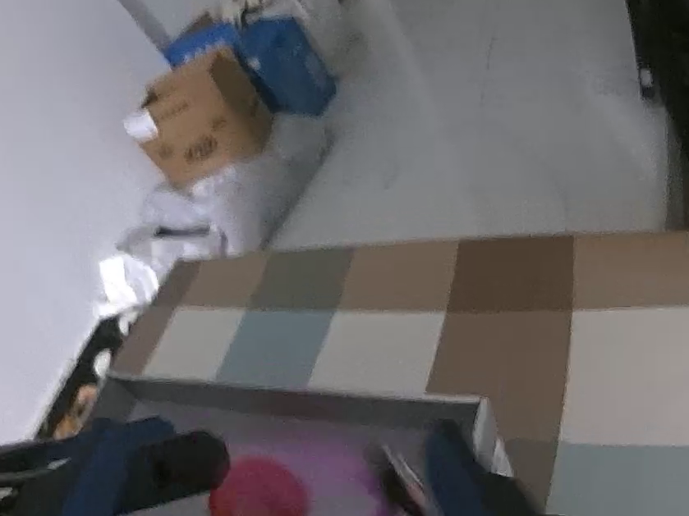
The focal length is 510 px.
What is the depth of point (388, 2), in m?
1.681
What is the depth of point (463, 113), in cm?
102.2
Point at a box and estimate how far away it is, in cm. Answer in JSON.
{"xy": [201, 120], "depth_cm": 104.1}
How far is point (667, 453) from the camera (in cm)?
13.5
